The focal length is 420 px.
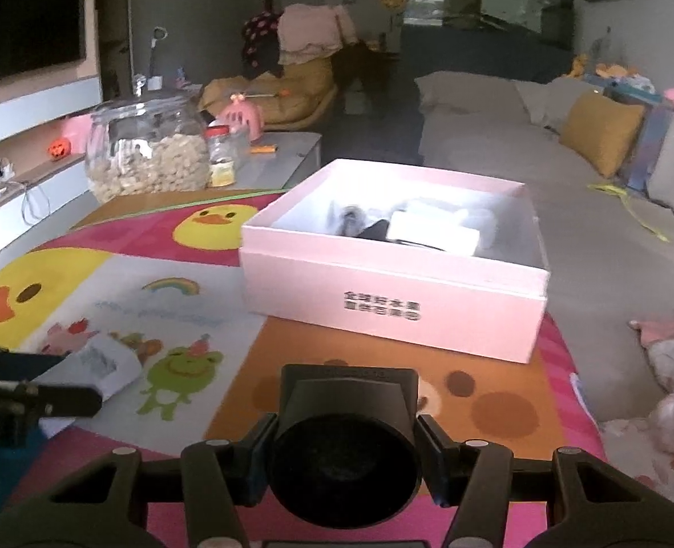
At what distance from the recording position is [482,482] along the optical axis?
0.071m

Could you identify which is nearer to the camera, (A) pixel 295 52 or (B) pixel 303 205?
(B) pixel 303 205

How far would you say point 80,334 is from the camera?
285 mm

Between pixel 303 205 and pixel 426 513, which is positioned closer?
pixel 426 513

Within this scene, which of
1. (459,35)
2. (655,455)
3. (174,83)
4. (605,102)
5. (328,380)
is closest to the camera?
(328,380)

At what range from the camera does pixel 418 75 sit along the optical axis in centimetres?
206.0

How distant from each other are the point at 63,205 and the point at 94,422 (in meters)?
2.415

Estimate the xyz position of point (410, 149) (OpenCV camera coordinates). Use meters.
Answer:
(0.383, -0.664, 2.172)

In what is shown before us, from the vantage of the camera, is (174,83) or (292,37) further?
(174,83)

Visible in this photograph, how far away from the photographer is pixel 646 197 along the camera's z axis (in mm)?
961

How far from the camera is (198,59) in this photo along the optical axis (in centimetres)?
345.3

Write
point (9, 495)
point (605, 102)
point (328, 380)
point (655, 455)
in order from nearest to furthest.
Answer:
point (328, 380) < point (9, 495) < point (655, 455) < point (605, 102)

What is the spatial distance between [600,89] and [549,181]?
71.8 centimetres

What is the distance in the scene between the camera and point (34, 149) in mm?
2063

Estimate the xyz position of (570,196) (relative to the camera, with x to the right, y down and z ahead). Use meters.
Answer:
(0.505, -0.182, 0.824)

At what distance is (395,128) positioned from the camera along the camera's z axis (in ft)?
7.293

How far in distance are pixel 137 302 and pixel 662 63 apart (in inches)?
70.47

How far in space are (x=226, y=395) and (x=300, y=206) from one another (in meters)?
0.180

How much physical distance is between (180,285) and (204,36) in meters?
3.921

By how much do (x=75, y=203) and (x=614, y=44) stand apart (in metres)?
2.888

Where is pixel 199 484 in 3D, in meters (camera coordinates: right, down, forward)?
(-0.026, 0.039, 0.071)

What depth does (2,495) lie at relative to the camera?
150mm

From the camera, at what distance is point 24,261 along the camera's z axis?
39.1cm
